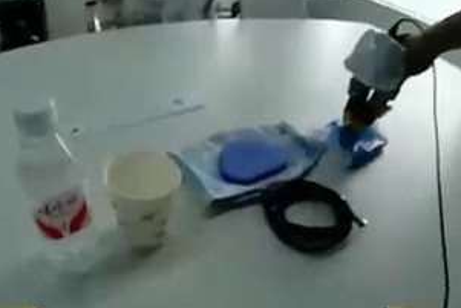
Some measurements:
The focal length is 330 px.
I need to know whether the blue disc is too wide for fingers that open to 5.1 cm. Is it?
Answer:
yes
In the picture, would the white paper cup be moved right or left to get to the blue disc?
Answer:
right
